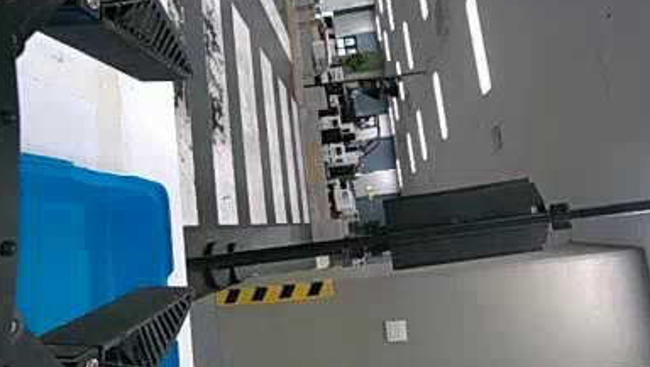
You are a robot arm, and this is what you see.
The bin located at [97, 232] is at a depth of 0.46 meters.
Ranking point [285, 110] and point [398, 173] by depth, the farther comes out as point [398, 173].
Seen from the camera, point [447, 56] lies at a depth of 5.88 meters.
